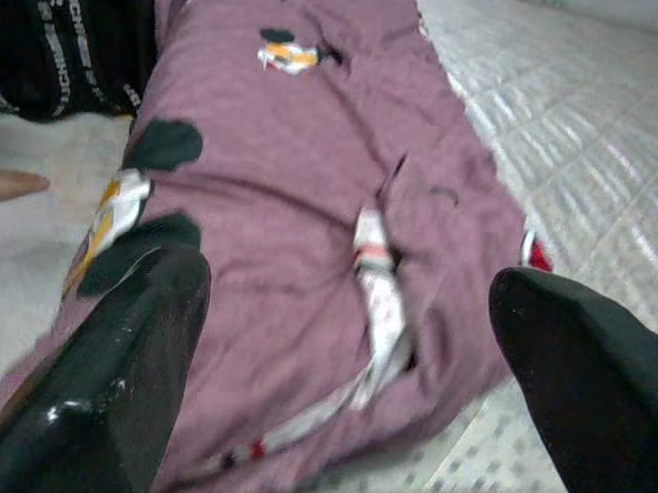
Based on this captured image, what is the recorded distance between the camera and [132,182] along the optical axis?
0.415 metres

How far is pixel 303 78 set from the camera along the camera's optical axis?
2.013ft

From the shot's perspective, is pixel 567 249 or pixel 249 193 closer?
pixel 249 193

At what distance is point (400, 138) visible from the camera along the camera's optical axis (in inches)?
21.49

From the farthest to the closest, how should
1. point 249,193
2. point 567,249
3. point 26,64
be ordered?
point 26,64 → point 567,249 → point 249,193

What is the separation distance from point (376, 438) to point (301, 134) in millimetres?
357

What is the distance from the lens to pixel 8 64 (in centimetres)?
100.4

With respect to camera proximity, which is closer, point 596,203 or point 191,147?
point 191,147

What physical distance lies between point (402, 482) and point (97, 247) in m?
0.297

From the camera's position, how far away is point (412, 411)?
0.241 m

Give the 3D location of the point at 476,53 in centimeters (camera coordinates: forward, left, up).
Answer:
(90.0, -29.3, 38.4)

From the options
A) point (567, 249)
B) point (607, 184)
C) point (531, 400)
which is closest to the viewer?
point (531, 400)

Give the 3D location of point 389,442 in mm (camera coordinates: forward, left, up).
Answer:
(249, -34, -109)

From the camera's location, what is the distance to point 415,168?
1.153ft

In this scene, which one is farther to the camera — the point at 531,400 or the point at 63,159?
the point at 63,159

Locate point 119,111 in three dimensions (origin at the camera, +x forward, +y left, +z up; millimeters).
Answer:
(1129, 528, 340)

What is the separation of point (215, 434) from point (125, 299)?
186mm

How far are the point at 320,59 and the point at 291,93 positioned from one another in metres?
0.124

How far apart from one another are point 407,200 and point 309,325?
0.120 meters

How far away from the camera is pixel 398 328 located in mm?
263

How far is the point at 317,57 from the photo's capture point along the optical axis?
0.663 meters

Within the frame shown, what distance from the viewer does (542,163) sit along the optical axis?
63.7 cm

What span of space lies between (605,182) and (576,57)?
22.75 inches
